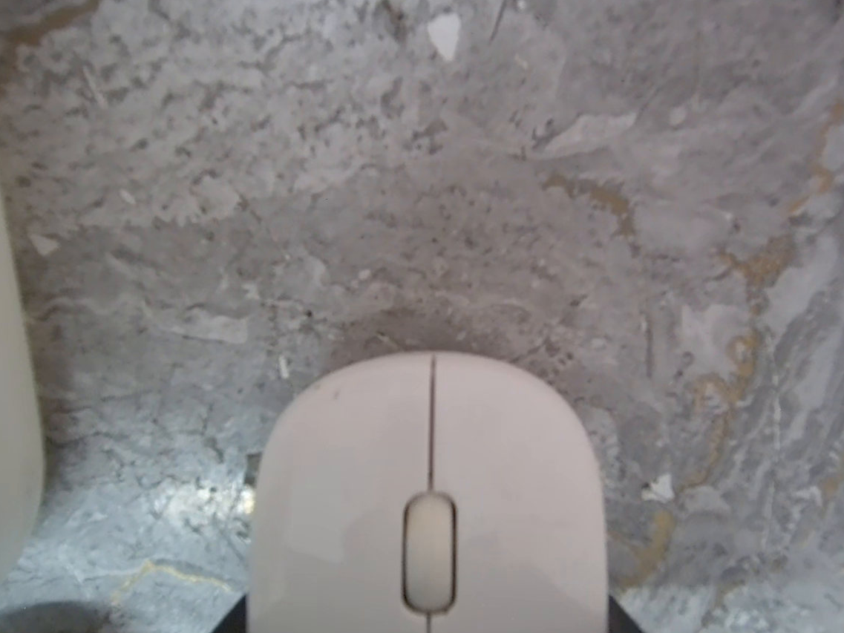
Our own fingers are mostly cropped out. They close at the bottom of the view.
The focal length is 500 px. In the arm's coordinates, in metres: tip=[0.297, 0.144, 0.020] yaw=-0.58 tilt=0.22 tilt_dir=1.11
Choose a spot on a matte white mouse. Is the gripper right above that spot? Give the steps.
Matte white mouse: pixel (427, 608)
Spot straight below the gripper: (435, 618)
Error right in the image ≈ 0.000 m
Error up in the image ≈ 0.019 m
Image right, in the arm's axes = (cos(yaw), sin(yaw)) = (cos(-0.58), sin(-0.58)) = (0.836, -0.548)
Image up, in the arm's axes = (-sin(yaw), cos(yaw)) = (0.548, 0.836)
Move = error right · image right + error up · image up = 0.000 · (0.836, -0.548) + 0.019 · (0.548, 0.836) = (0.010, 0.016) m
Target = tip + move = (0.297, 0.144) + (0.010, 0.016) = (0.307, 0.160) m
Length of the move = √(0.010² + 0.016²) = 0.019 m
Lined up (within 0.02 m)? 0.019 < 0.02, so yes
